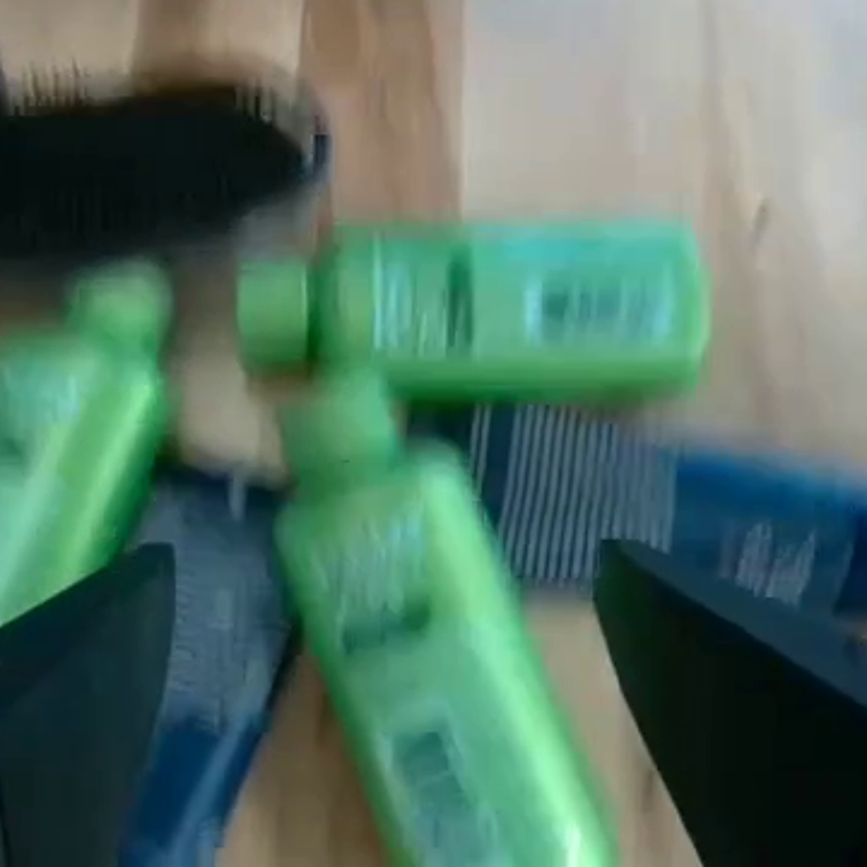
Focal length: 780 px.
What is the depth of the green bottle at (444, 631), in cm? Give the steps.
Physical size ≈ 3.6 cm
Edge pixels: (326, 679), (518, 602)
Size in pixels = √((518 − 326)² + (679 − 602)²) = 207 px
Depth = focal length × physical size / size in pixels = 780 × 3.6 / 207 = 13.6 cm
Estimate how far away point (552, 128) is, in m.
0.200
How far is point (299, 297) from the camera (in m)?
0.159
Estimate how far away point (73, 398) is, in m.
0.148
